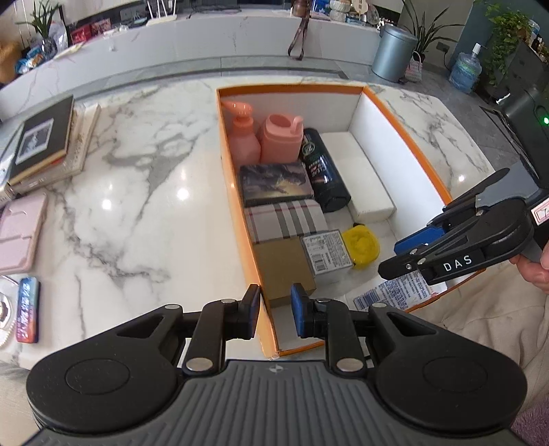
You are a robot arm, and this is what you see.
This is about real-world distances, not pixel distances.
| distance the spot at pixel (303, 421) to the spot at pixel (252, 318) | 7.0 centimetres |
| depth reading for the marble table at (137, 206) | 31.6 centimetres |
| the spot at pixel (318, 97) depth estimate | 32.1 centimetres |
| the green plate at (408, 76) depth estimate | Not visible |
